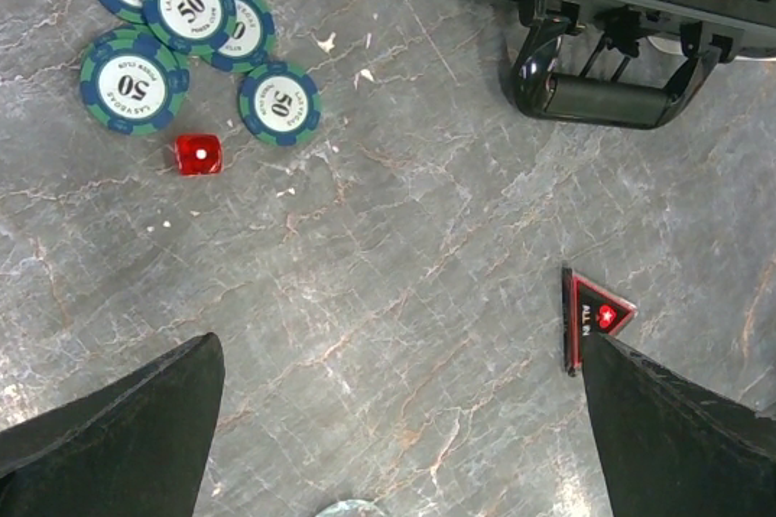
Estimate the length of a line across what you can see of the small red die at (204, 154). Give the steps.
True size ≈ 2.0 cm
Opposite edges: (175, 154), (221, 154)
Size in the image = 221 - 175 = 46 px
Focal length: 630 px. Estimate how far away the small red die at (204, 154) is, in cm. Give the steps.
Distance = focal length * true size / size in the image = 630 * 2.0 / 46 = 27.4 cm
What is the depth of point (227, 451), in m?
0.308
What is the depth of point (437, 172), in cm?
34.6
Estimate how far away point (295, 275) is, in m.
0.315
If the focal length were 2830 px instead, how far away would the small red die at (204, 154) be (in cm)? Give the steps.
Distance = focal length * true size / size in the image = 2830 * 2.0 / 46 = 123.0 cm
